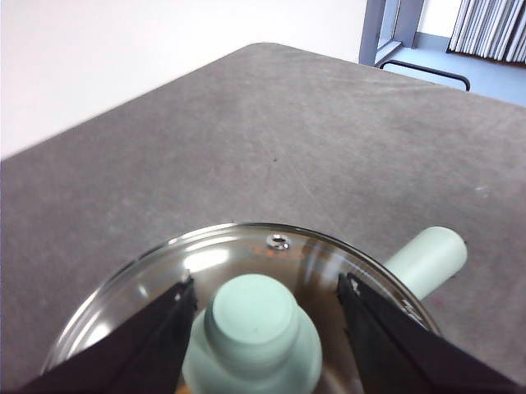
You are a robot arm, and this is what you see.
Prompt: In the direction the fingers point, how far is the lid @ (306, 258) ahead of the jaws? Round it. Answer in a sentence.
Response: The axial distance from the jaws to the lid @ (306, 258) is 6 cm.

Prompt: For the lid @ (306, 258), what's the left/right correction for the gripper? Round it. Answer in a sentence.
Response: The lateral move that lines the hand up with the lid @ (306, 258) is 2 cm right.

